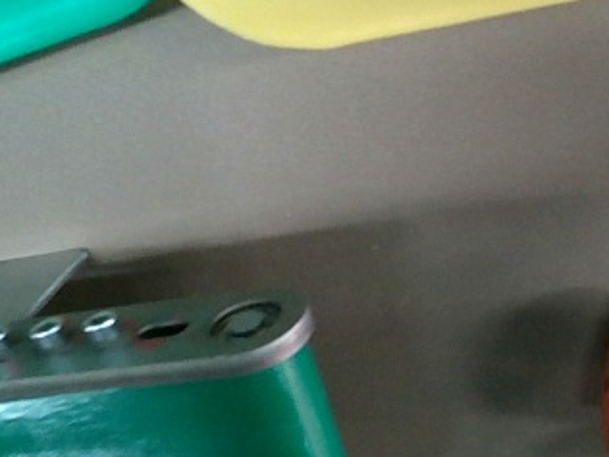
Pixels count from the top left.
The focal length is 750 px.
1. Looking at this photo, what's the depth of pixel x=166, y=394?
Roughly 16 centimeters.
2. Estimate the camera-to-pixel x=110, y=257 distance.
Roughly 23 centimeters.
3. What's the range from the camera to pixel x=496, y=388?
Roughly 23 centimeters.
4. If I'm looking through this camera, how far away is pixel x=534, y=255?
Roughly 20 centimeters.
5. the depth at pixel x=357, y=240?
Roughly 21 centimeters.
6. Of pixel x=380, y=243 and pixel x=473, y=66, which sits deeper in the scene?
Pixel x=380, y=243.
